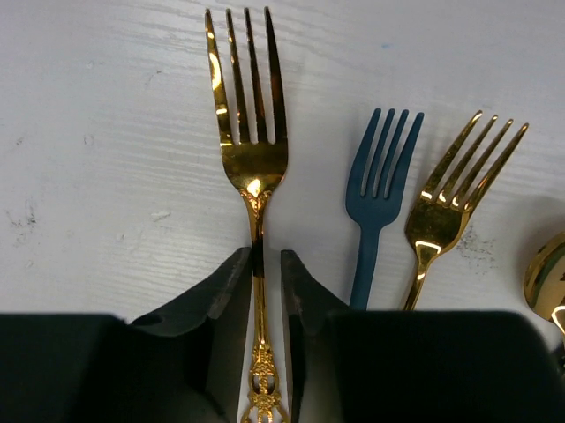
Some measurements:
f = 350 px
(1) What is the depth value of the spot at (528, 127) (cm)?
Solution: Approximately 13.0 centimetres.
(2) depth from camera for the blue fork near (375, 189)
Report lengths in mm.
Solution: Approximately 138 millimetres.
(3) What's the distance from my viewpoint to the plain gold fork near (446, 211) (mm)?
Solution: Approximately 139 millimetres.
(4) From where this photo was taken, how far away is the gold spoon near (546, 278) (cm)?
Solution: Approximately 13.0 centimetres.
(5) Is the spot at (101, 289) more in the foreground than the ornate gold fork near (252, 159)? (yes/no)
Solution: No.
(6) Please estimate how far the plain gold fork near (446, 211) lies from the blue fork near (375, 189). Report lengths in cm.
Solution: Approximately 3.0 centimetres.
